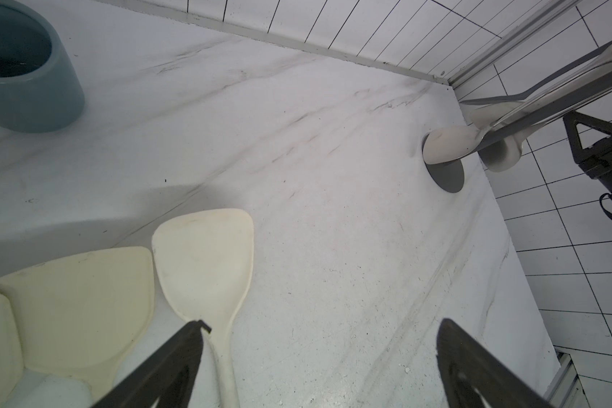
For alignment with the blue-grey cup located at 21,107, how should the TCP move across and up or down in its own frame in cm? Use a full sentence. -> The gripper is lined up with the blue-grey cup located at 21,107 once it moves 22.1 cm to the left and 5.8 cm up.
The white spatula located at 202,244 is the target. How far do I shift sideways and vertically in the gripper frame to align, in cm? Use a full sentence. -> Aligning the claw with the white spatula located at 202,244 in the gripper's frame takes 10.3 cm to the left and 6.0 cm down.
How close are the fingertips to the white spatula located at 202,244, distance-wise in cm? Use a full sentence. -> The Euclidean distance from the gripper fingertips to the white spatula located at 202,244 is 17.3 cm.
